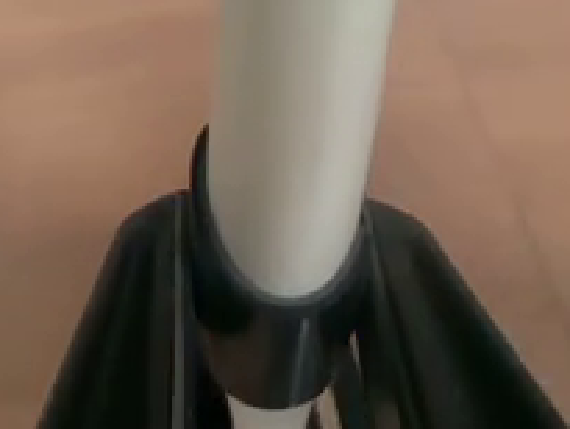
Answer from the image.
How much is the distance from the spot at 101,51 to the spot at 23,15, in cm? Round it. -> roughly 7 cm
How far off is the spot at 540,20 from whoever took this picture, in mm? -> I'd estimate 539 mm.
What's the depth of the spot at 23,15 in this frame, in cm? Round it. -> Its depth is about 57 cm.
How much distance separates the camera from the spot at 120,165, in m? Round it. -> I'd estimate 0.49 m.
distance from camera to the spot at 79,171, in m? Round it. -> It's about 0.49 m away.
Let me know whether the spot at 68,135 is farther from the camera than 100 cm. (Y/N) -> N
